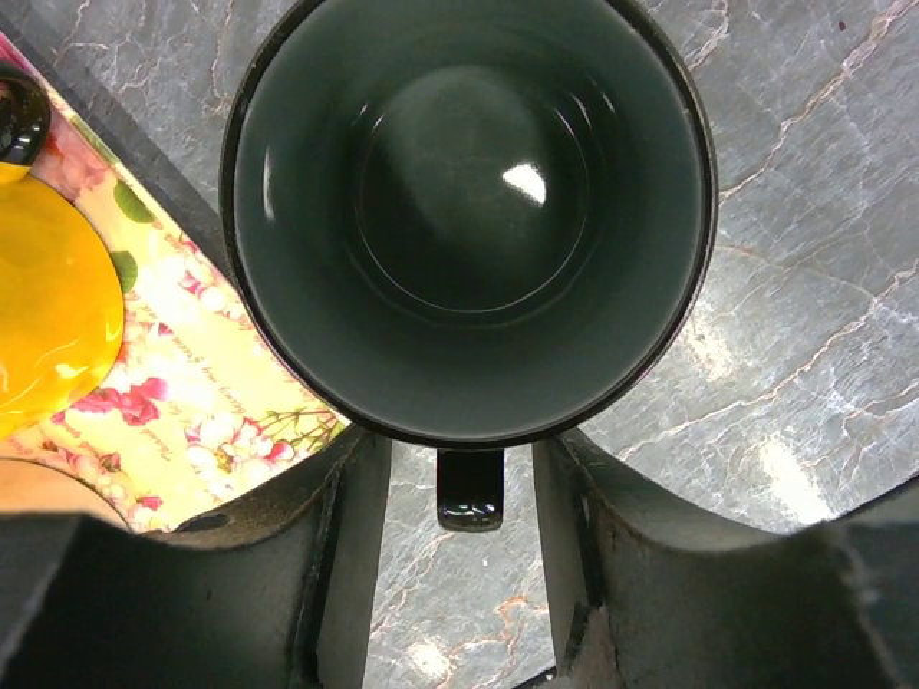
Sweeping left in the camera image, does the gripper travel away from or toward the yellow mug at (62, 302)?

toward

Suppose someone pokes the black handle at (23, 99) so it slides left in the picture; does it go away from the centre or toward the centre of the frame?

away from the centre

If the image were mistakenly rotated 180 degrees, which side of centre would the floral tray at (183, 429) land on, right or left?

right

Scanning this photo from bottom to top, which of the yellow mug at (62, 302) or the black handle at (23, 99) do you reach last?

the black handle

